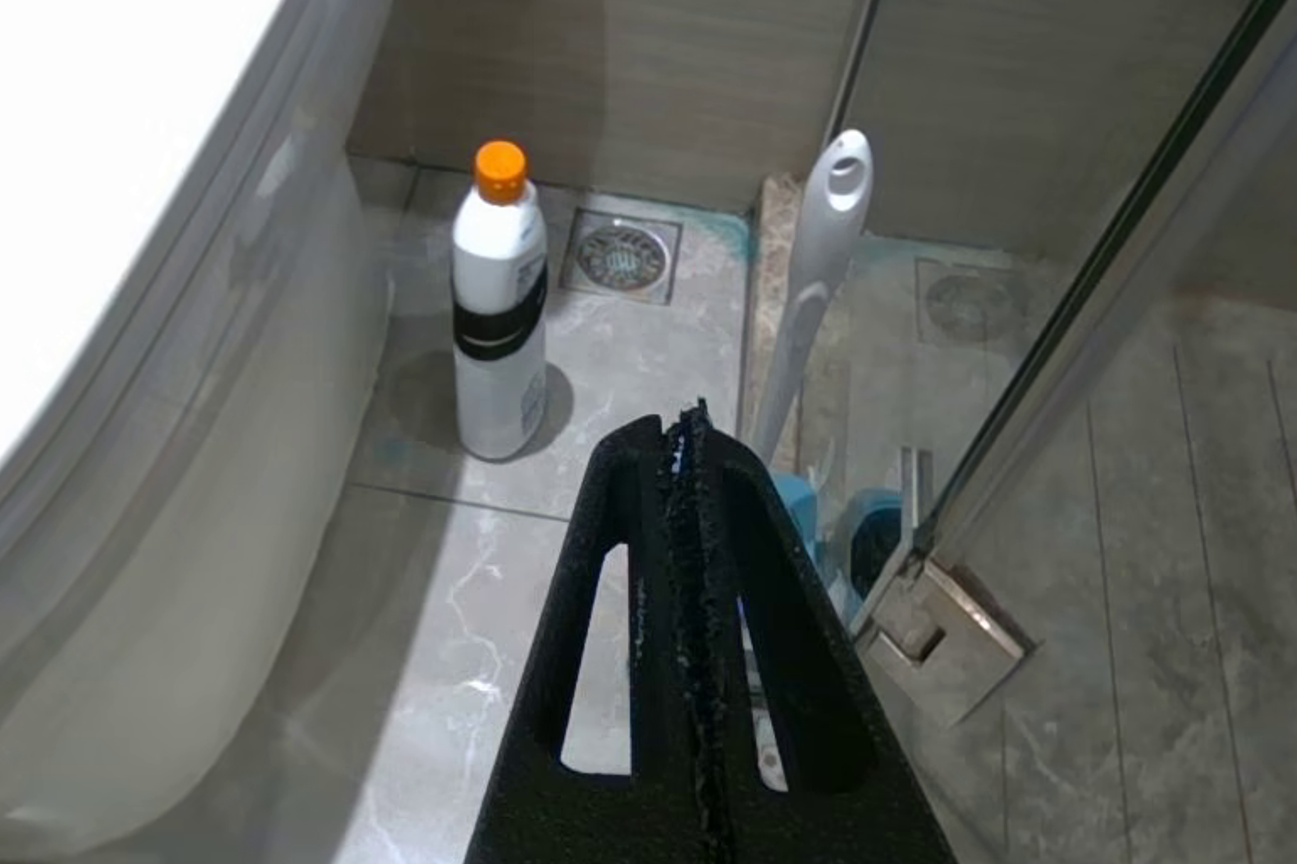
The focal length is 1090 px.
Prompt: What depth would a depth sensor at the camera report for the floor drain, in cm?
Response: 96.2

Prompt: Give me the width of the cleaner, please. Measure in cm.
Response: 6.2

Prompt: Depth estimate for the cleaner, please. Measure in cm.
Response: 70.3

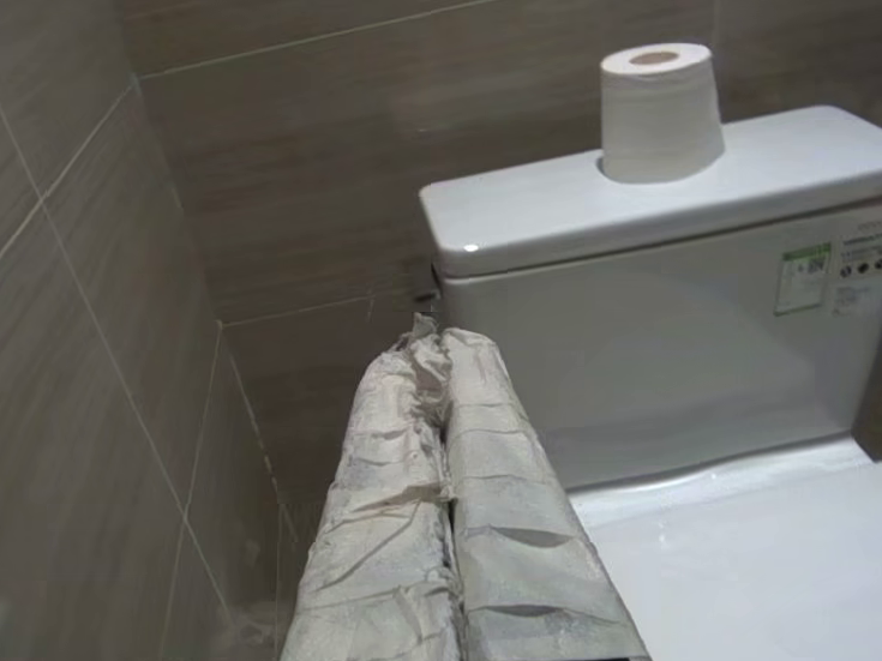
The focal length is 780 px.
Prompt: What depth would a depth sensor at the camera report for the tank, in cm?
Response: 71.6

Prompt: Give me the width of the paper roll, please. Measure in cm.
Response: 10.3

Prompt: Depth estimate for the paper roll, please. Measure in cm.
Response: 68.3

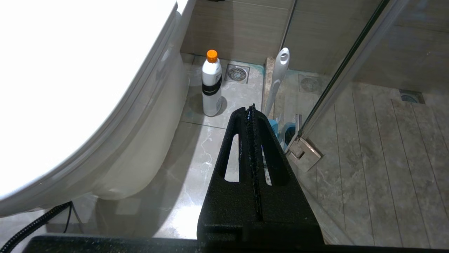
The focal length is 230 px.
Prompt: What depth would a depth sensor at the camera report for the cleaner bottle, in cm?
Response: 70.3

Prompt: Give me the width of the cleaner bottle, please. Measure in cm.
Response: 6.4

